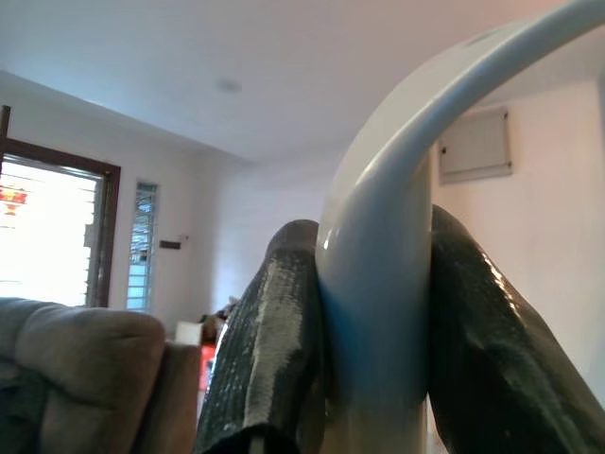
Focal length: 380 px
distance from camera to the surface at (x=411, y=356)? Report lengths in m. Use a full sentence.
From the lens, the surface at (x=411, y=356) is about 0.069 metres away.
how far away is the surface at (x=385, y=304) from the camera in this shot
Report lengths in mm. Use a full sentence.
In this image, the depth of the surface at (x=385, y=304) is roughly 65 millimetres.
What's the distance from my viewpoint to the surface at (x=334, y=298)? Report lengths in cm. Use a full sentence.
The distance from the camera to the surface at (x=334, y=298) is 6.6 centimetres.
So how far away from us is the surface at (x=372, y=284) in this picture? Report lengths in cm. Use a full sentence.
From where the picture was taken, the surface at (x=372, y=284) is about 6.4 centimetres away.
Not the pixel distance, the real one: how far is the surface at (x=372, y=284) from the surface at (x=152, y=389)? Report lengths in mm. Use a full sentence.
The estimated distance from the surface at (x=152, y=389) to the surface at (x=372, y=284) is 992 millimetres.
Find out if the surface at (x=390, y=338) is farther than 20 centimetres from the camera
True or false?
false
